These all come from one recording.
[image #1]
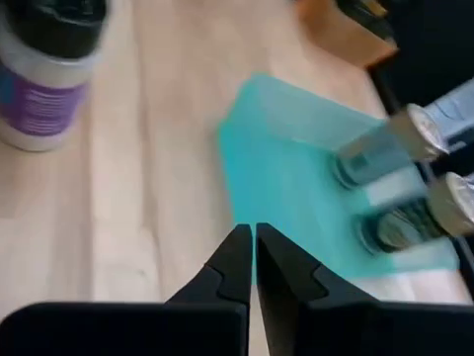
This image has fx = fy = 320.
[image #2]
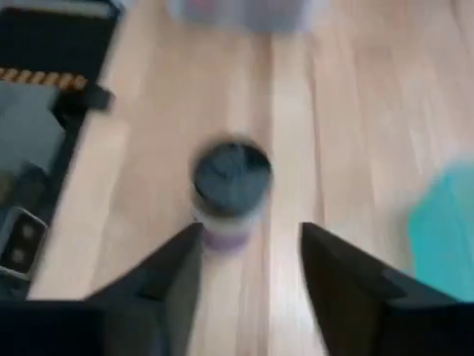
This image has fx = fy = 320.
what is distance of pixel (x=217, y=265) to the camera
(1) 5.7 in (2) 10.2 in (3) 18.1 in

(2)

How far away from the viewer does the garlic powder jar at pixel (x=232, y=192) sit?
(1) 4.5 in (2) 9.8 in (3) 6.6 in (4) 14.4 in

(3)

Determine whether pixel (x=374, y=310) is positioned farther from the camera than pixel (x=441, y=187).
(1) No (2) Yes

(1)

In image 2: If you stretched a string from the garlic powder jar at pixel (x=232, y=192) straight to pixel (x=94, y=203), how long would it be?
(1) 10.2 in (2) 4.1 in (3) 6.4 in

(3)

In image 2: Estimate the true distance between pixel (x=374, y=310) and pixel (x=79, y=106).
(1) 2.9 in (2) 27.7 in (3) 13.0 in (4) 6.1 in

(3)

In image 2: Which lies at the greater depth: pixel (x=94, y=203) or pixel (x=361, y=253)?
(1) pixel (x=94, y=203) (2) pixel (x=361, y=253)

(1)

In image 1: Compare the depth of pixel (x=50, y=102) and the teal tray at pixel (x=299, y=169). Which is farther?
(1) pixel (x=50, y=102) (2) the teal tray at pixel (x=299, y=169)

(2)

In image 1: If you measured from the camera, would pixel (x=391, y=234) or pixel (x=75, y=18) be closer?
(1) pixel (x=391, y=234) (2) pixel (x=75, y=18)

(2)

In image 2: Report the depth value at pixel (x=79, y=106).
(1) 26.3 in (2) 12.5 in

(2)

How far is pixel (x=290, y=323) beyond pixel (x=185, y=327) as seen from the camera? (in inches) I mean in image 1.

1.2 in

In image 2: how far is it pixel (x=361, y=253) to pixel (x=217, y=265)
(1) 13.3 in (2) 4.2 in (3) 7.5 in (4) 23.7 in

(3)

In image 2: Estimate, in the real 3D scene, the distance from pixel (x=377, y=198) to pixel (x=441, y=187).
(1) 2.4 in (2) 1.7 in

(1)

